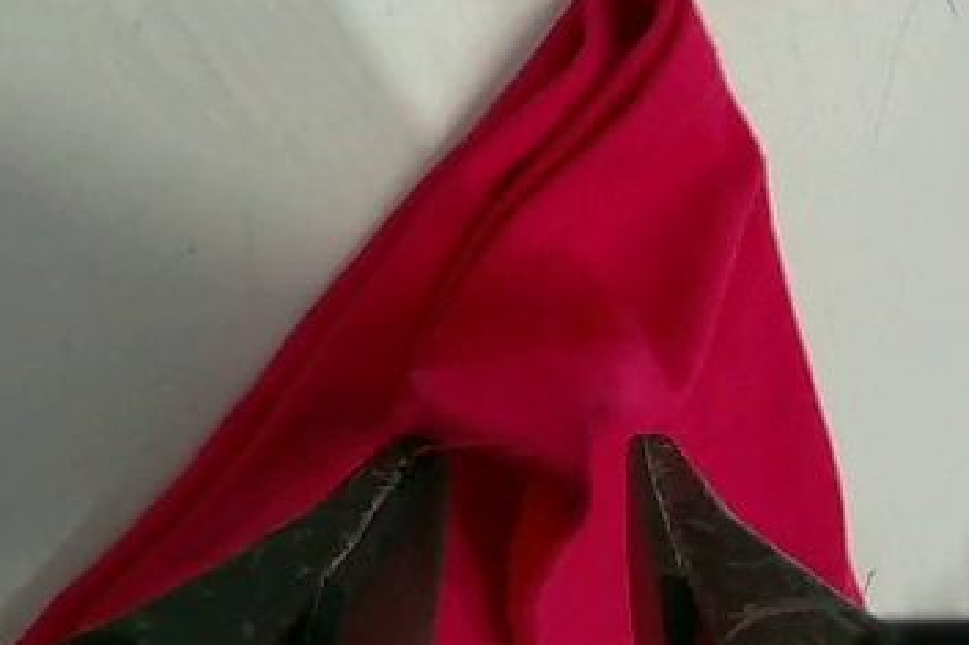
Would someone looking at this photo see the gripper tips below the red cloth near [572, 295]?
Yes.
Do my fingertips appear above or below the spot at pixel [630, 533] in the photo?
The fingertips appear above the spot at pixel [630, 533] in the photo.
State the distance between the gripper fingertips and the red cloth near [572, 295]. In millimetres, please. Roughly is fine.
The gap is 35 millimeters.
